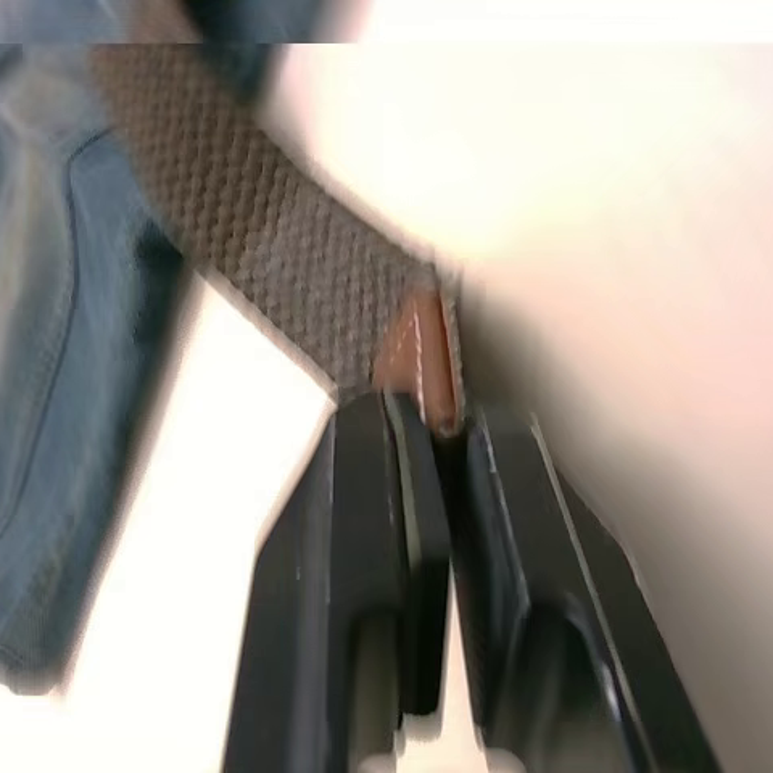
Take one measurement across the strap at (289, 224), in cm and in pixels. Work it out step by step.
Actual size ≈ 2.5 cm
Opposite edges: (232, 284), (323, 190)
Apparent size = √((323 − 232)² + (284 − 190)²) = 131 px
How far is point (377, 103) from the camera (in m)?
0.118
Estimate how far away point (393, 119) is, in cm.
11.4
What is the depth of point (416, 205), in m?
0.109
